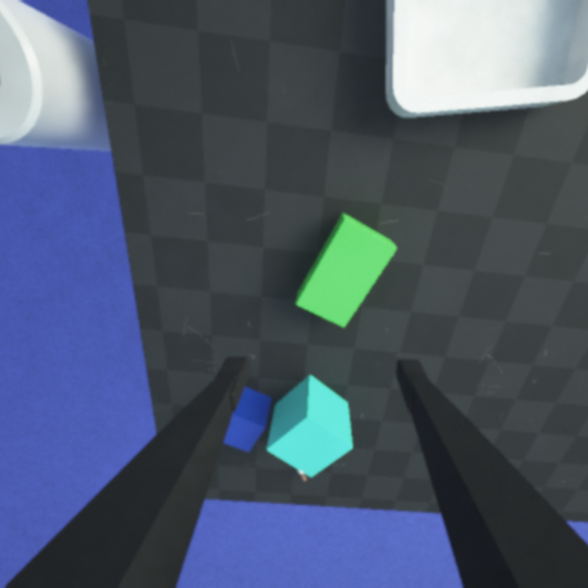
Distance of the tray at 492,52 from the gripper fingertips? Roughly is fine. About 9 inches straight-line.
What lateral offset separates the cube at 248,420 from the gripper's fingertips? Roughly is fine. For the cube at 248,420: 3 inches to the left.
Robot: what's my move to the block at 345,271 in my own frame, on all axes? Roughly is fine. The fingertips need to go 1 inch to the right, 0 inches up and 4 inches forward.
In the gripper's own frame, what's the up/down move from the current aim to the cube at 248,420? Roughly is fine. Jog 5 inches down.
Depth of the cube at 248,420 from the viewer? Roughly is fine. Depth: 11 inches.
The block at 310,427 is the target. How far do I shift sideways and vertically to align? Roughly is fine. About 0 inches to the left and 5 inches down.
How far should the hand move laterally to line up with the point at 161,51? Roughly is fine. Estimate: 4 inches to the left.
